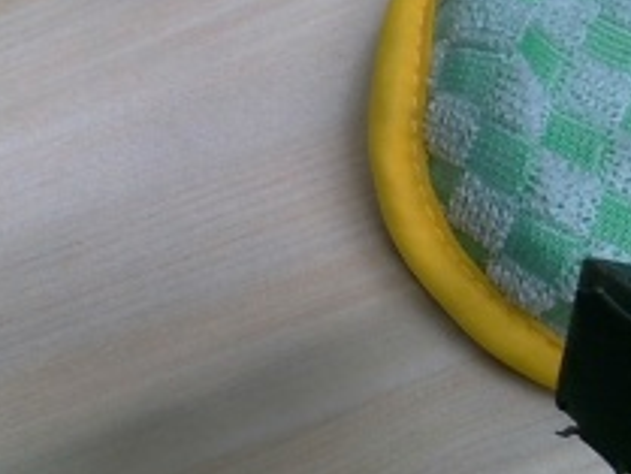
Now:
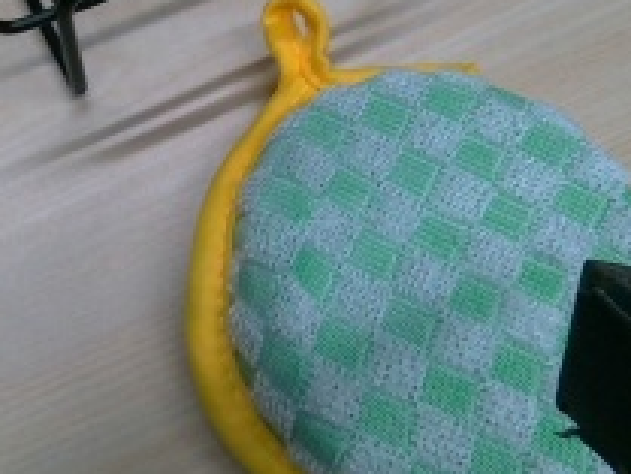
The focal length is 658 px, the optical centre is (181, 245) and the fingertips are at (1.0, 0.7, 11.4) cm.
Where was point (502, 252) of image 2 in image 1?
out of view
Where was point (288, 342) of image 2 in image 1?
[513, 129]
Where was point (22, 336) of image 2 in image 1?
[174, 147]
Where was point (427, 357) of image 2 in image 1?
out of view
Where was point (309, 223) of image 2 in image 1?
[535, 1]
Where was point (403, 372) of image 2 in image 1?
out of view
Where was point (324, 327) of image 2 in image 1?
[551, 120]
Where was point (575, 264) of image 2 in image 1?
out of view
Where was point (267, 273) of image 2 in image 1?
[486, 53]
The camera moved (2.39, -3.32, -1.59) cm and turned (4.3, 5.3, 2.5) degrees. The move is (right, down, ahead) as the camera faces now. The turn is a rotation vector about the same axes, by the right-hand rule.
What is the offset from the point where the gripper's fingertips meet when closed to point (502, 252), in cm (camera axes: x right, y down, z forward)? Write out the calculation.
Match in image 1: out of view, so can't triangulate
Depth ≈ 14.6 cm
Right of the camera = (x − centre x) × depth ÷ focal length = (502 − 181) × 14.6 ÷ 658 = 7.1 cm
Down from the camera = (y − centre y) × depth ÷ focal length = (252 − 245) × 14.6 ÷ 658 = 0.2 cm
From the fingertips = (right, down, depth) − fingertips = (7.1, 0.2, 14.6) − (1.0, 0.7, 11.4) = (6.1, -0.5, 3.2) cm
Between the fingers? no
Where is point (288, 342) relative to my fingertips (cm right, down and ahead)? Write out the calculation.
Match in image 1: (513, 129)
Lens distortion: small
With the camera's turn undone = (513, 129) rotated by (-4.3, -5.3, -2.5) degrees = (433, 171)
Shift in y = 171 − 342 = -171 px
Pixels from centre = 171 − 245 = -74 px
Depth = (focal length × move down − pixels from centre × move ahead) ÷ shift = (658 × (-3.32) − (-74) × (-1.59)) ÷ (-171) = (-2184.56 − 117.66) ÷ (-171) = -2302.22 ÷ (-171) = 13.5 cm
Right of the camera = (x − centre x) × depth ÷ focal length = (288 − 181) × 13.5 ÷ 658 = 2.2 cm
Down from the camera = (y − centre y) × depth ÷ focal length = (342 − 245) × 13.5 ÷ 658 = 2.0 cm
From the fingertips = (right, down, depth) − fingertips = (2.2, 2.0, 13.5) − (1.0, 0.7, 11.4) = (1.2, 1.3, 2.1) cm
Between the fingers? no
